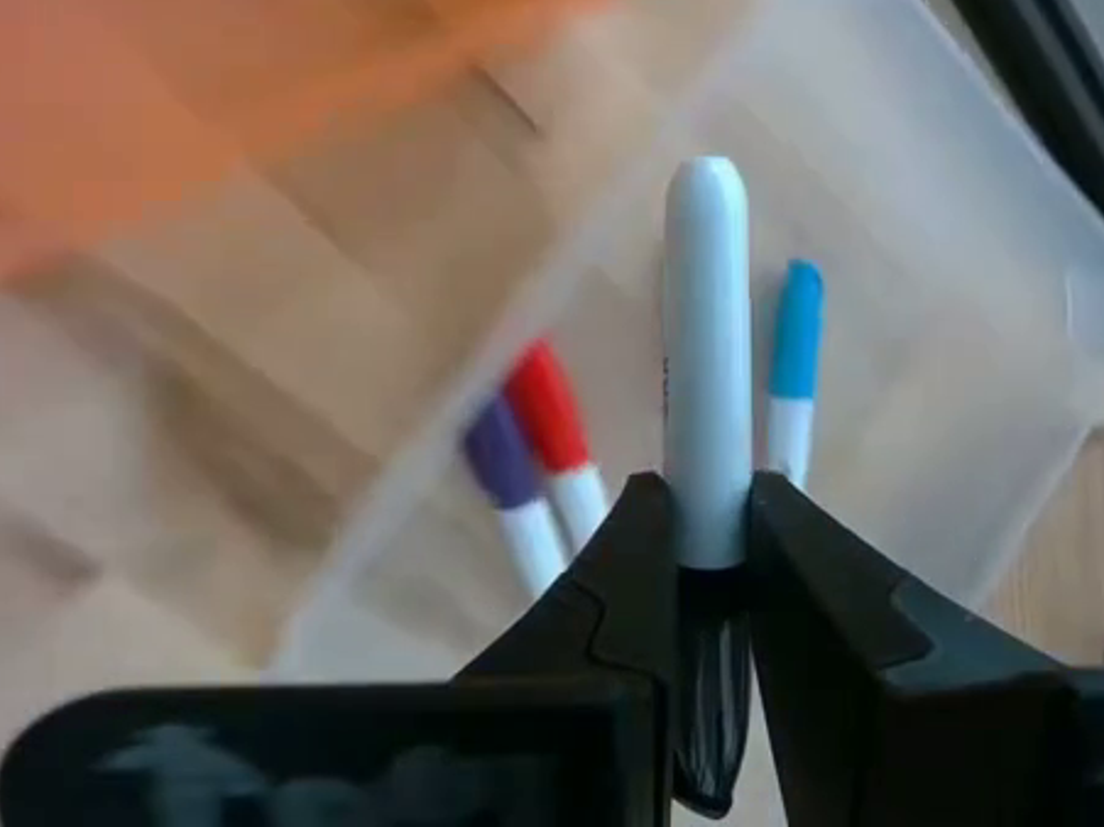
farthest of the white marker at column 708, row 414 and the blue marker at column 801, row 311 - The blue marker
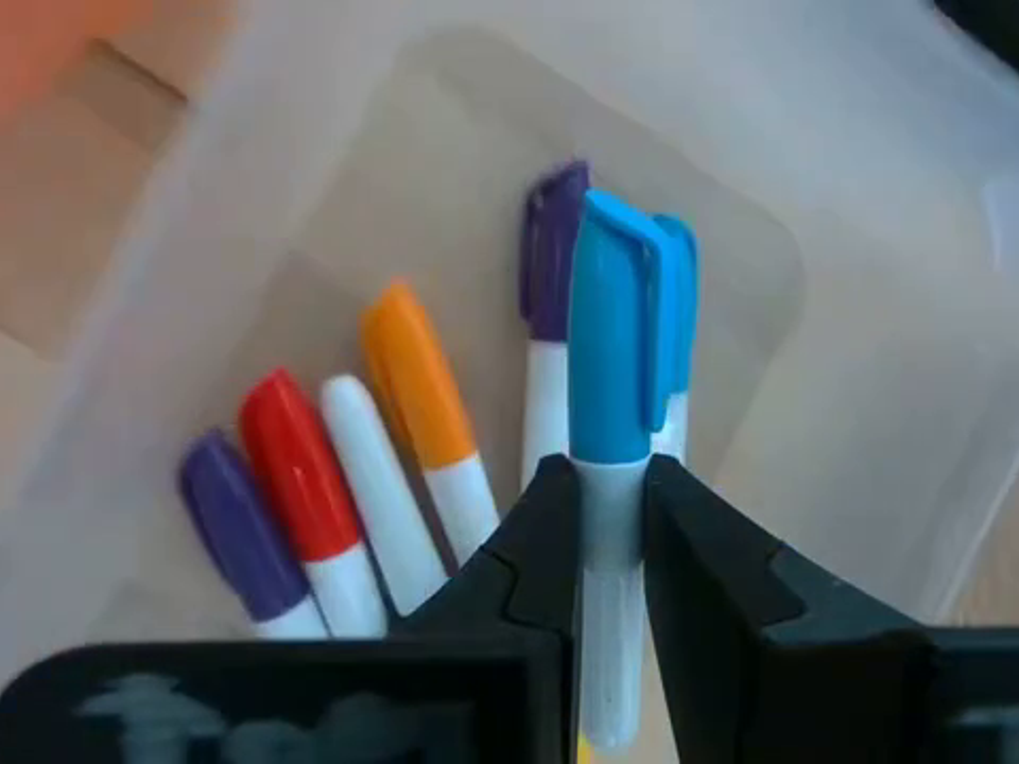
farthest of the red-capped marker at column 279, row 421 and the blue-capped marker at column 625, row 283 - The red-capped marker
